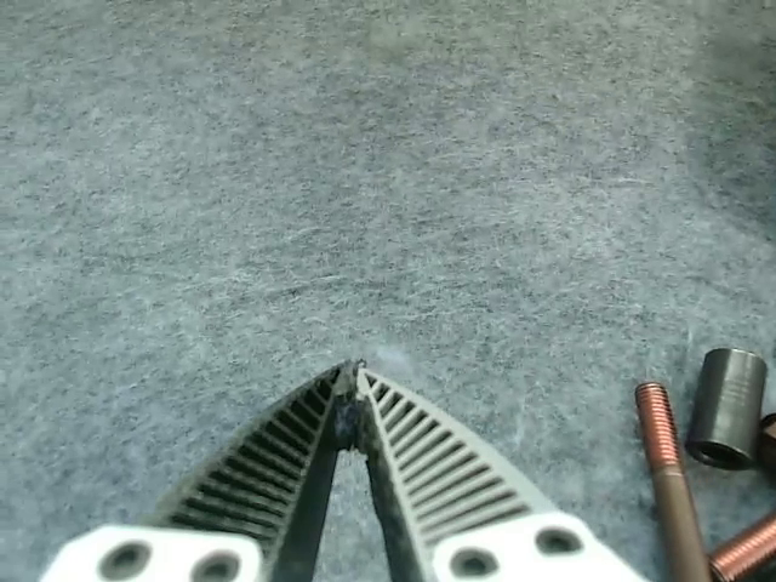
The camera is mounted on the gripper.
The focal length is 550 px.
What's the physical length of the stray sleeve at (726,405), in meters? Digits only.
0.037
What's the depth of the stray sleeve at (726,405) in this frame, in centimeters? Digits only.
16.4
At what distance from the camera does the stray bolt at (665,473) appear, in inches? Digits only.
6.3
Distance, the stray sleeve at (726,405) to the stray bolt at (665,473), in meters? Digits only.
0.028
